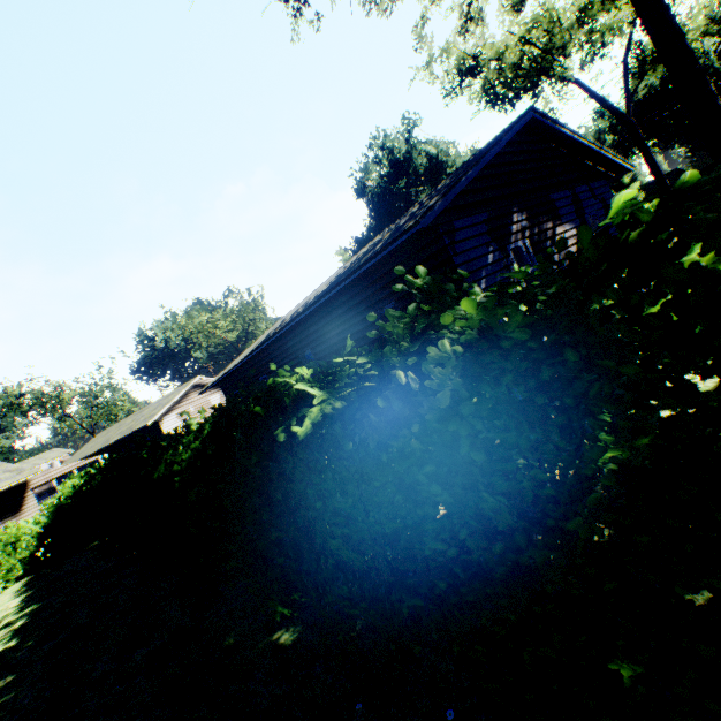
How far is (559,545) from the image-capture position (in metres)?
2.19

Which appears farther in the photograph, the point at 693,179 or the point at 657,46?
the point at 657,46

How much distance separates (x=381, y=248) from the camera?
7.30 metres

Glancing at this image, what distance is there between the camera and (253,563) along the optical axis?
4722mm

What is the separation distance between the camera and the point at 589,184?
12663 millimetres

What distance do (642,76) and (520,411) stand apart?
1247 inches

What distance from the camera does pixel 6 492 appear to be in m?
23.9

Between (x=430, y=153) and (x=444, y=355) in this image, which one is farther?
(x=430, y=153)

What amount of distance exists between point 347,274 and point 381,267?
1.17m

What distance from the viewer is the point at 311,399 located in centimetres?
324

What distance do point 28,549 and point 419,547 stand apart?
71.9 ft

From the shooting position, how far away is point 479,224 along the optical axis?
857 centimetres

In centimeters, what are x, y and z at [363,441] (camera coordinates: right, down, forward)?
(2, 62, 281)

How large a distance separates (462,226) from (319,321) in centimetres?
582

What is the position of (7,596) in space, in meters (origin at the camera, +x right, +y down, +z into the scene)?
(-13.83, 9.23, 14.24)

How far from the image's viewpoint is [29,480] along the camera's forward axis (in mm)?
25011

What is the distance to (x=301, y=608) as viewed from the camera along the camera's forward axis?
5.10 metres

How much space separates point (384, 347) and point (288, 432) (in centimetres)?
113

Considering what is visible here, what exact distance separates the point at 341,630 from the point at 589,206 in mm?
13962

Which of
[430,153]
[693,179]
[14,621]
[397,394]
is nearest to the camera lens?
[693,179]

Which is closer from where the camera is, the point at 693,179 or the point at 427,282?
the point at 693,179

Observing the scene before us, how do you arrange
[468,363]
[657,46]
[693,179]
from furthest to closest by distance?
[657,46] > [468,363] > [693,179]

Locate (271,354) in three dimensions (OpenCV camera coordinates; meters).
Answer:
(-3.95, -0.27, 16.26)
